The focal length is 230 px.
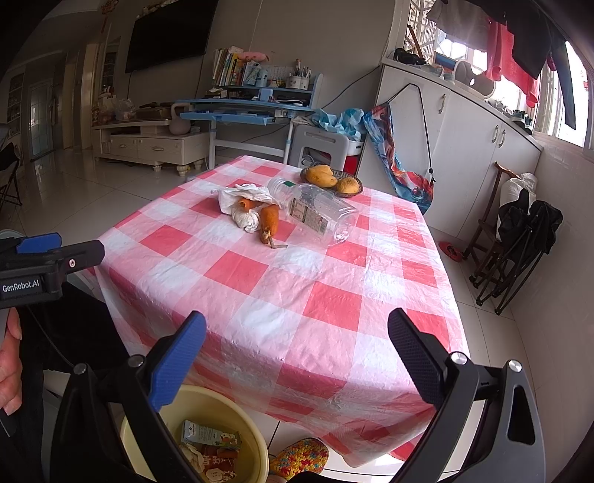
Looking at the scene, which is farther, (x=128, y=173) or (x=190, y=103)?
(x=128, y=173)

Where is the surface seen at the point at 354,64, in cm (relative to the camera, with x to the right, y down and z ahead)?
(36.5, -117.8, 105.8)

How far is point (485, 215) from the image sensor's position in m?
1.050

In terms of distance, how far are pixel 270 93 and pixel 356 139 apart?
53.7 centimetres

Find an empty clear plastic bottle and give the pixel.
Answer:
(316, 209)

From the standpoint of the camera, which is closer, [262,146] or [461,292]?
[461,292]

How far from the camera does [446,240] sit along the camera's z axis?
1276 millimetres

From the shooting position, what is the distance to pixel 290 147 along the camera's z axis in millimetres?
1303

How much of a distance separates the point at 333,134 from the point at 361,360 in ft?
3.880

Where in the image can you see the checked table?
(281, 297)

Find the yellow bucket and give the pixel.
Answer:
[256,451]

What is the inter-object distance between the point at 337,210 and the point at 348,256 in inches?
2.52

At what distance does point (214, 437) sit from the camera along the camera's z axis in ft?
1.054

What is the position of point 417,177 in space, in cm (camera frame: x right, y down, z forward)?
(67.6, -40.4, 110.8)

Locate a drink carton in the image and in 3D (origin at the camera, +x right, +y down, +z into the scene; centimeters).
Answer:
(209, 435), at (-17.4, 37.0, 31.9)

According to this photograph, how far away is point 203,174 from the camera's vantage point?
440 millimetres

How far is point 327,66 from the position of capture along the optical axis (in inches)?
43.96

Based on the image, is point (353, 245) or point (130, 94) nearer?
point (353, 245)

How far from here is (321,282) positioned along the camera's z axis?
0.828 feet

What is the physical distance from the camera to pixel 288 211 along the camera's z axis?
33.9cm

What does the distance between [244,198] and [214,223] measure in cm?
5.6
